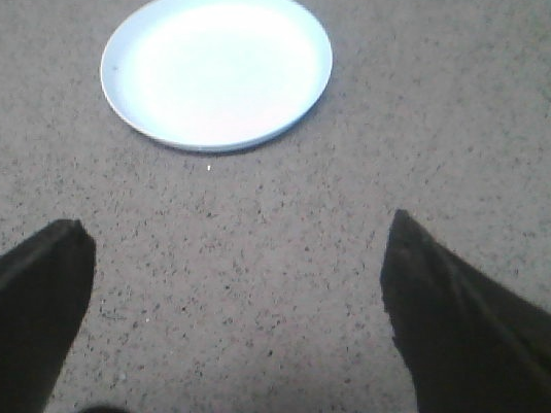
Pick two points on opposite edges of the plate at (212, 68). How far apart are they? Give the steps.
Actual span ≈ 18.0 cm
Edges: (101, 68), (331, 68)
Span in the image = 331 − 101 = 230 px
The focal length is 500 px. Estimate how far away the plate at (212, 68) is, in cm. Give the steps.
Distance from the camera = focal length × actual span ÷ span in the image = 500 × 18.0 ÷ 230 = 39.1 cm
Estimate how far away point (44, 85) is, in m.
0.417
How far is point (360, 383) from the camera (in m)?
0.271
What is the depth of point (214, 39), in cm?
44.1
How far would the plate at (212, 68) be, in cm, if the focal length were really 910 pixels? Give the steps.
Distance from the camera = focal length × actual span ÷ span in the image = 910 × 18.0 ÷ 230 = 71.2 cm
